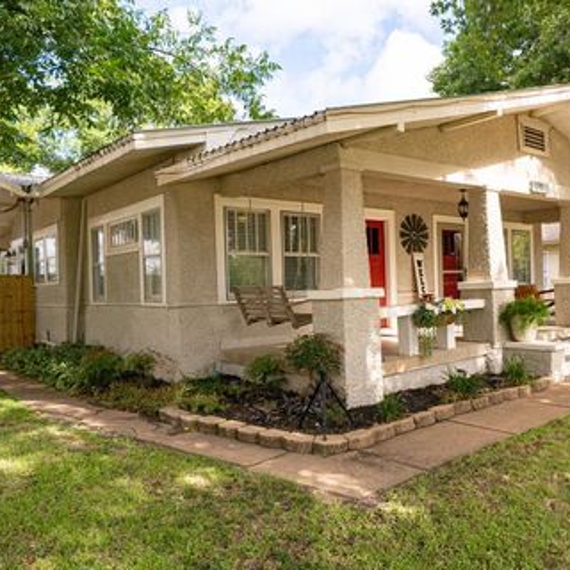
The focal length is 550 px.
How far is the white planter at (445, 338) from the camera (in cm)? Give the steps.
Opposite edges: (446, 324), (446, 350)
True size ≈ 31.4 cm
Apparent size = 350 - 324 = 26 px
Depth = focal length * true size / apparent size = 550 * 31.4 / 26 = 664.2 cm
